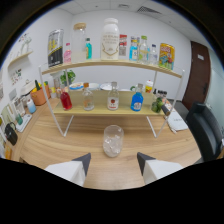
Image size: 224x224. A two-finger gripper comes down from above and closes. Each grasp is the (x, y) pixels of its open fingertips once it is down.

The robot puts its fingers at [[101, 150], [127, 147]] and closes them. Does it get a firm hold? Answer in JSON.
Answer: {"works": false, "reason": "slips"}

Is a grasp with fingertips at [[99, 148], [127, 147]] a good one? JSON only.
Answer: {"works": false, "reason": "slips"}

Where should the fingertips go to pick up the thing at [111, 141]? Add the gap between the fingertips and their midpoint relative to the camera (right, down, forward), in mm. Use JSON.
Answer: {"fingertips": [[100, 137], [126, 139]], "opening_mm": 83, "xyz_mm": [5, 85, 277]}

